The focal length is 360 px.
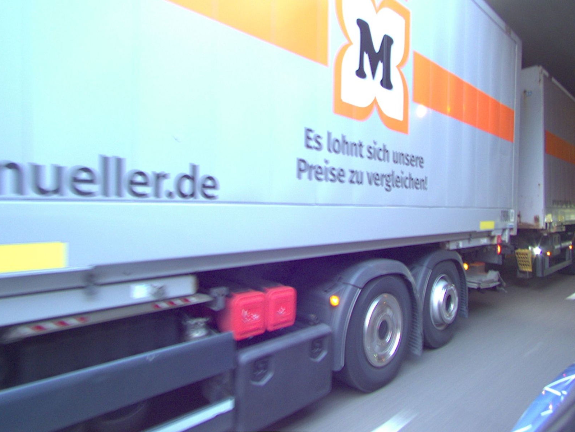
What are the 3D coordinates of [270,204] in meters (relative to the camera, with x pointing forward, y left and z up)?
(2.06, 0.10, 0.06)

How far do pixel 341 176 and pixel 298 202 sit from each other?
1.30ft

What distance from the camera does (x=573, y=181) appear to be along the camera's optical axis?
7.79 m

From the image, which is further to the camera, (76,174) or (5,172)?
(76,174)

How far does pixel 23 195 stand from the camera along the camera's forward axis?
1225 millimetres

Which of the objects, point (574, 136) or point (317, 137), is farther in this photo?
point (574, 136)

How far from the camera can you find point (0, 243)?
3.89ft

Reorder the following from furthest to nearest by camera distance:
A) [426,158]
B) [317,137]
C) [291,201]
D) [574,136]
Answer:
[574,136]
[426,158]
[317,137]
[291,201]

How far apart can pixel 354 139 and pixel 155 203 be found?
1661 mm

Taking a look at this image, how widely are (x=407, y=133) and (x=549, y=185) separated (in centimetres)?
492

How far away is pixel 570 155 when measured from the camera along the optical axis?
7.72 m

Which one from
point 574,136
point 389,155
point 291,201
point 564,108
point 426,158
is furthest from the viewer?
point 574,136

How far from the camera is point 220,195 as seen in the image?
176 centimetres

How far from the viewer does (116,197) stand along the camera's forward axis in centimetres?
136

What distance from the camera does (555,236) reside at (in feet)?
23.3

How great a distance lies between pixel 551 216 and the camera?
6586 millimetres

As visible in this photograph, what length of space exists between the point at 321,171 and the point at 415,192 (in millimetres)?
1333

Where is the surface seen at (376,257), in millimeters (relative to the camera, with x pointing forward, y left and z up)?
(4425, -1086, -493)

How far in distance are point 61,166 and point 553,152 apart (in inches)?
316

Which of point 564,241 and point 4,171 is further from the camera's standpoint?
point 564,241

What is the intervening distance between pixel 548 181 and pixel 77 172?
24.7 ft

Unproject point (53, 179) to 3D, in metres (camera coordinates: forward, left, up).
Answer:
(1.32, 0.90, 0.13)

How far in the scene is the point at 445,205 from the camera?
12.1 ft
